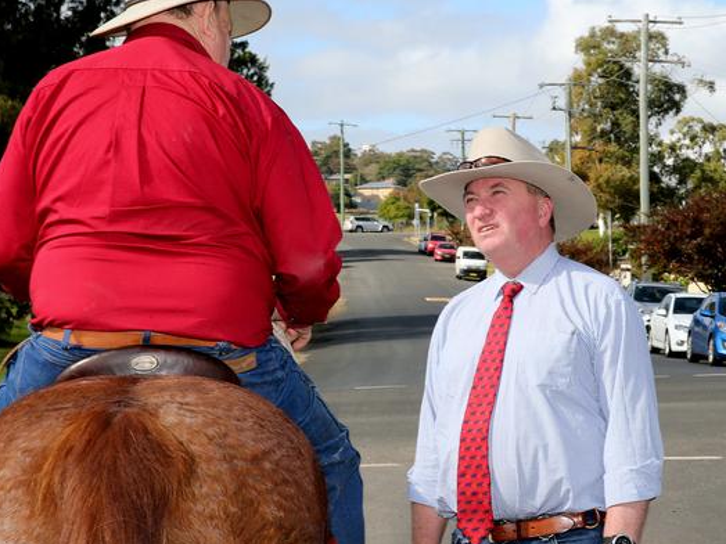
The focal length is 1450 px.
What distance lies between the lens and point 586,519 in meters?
4.25

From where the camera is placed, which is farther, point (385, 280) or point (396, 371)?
point (385, 280)

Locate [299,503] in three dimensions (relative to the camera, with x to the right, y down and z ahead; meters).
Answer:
(-0.14, 0.51, 3.20)

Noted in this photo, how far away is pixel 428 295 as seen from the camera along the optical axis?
6852 cm

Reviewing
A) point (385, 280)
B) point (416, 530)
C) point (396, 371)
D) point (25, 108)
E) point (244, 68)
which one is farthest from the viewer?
point (385, 280)

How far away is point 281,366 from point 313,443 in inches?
9.0

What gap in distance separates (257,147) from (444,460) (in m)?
1.29

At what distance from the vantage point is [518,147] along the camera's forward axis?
4.77 m

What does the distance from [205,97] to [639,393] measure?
5.00ft

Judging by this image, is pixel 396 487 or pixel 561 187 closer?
pixel 561 187

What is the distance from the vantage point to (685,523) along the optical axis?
1103 centimetres

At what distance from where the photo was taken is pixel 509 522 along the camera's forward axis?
14.1 ft

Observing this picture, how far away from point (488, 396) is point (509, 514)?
14.1 inches

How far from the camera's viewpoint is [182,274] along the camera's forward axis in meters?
3.55

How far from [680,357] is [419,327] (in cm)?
1347

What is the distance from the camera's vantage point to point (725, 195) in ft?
154

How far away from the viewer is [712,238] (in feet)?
150

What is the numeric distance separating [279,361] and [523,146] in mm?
1403

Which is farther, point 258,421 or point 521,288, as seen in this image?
point 521,288

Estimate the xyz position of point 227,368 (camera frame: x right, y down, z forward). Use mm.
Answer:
(-328, 236, 3528)

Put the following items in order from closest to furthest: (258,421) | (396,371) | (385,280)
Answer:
(258,421), (396,371), (385,280)

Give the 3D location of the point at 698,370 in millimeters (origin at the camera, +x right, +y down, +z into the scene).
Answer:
(6862, 2009, 29699)

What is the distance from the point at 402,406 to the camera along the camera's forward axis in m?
20.9
